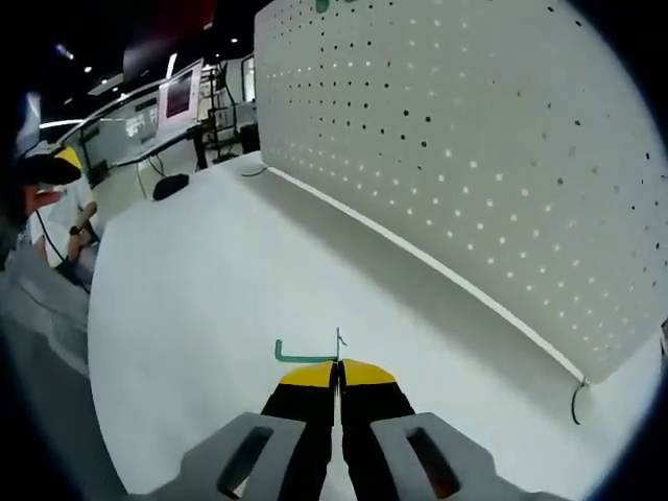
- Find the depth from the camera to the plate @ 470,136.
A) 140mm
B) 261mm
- A
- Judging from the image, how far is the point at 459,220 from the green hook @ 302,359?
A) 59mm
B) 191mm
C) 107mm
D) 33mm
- B
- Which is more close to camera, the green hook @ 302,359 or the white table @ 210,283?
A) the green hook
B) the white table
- A
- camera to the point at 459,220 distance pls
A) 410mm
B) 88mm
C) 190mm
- C
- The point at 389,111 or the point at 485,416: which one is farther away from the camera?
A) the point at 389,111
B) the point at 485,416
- A
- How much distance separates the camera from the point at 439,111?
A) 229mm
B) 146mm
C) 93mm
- B
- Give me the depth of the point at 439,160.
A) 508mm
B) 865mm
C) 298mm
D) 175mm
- D
